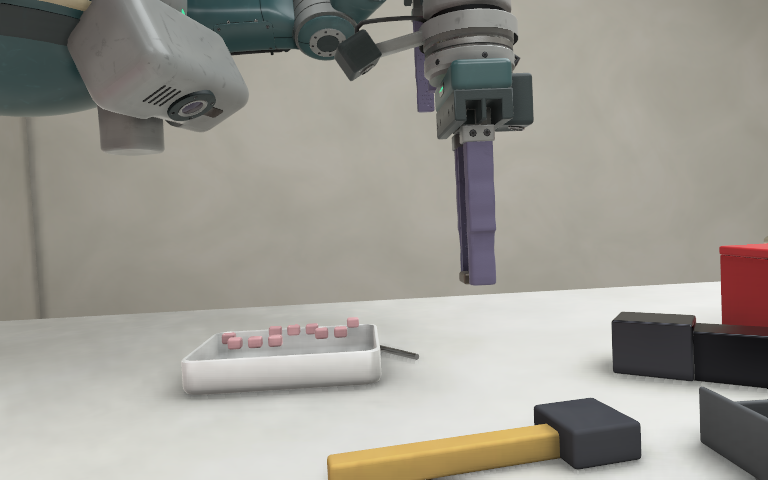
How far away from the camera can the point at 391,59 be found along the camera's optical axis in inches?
78.80

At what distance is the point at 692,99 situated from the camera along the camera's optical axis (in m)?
2.059

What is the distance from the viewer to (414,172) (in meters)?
2.021

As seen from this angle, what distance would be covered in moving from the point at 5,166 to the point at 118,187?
1.143ft

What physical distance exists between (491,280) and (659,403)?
0.124 m

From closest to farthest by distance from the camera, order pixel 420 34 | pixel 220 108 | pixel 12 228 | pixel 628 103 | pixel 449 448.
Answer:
pixel 449 448 → pixel 420 34 → pixel 220 108 → pixel 12 228 → pixel 628 103

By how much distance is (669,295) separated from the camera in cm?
69.4

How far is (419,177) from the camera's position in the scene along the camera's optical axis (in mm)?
2022

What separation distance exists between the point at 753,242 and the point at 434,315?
2007 millimetres

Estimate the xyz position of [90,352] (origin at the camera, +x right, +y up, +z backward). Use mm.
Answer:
(-287, -110, -526)

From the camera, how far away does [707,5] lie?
2.048 metres

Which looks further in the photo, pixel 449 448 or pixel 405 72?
pixel 405 72

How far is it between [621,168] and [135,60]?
6.580 ft

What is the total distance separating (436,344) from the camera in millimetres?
490

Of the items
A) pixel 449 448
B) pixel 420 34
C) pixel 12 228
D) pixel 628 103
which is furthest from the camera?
pixel 628 103

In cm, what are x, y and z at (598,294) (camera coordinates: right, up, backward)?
(29.1, -7.4, -73.0)

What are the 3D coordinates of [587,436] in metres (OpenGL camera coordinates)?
(0.091, -0.088, -0.240)

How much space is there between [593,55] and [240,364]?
6.710 ft

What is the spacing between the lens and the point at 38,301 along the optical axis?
1970 millimetres

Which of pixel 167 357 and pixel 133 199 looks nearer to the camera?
pixel 167 357

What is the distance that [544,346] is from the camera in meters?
0.463

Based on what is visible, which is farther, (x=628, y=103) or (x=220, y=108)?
(x=628, y=103)

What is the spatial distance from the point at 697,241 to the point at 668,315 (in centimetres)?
197.6
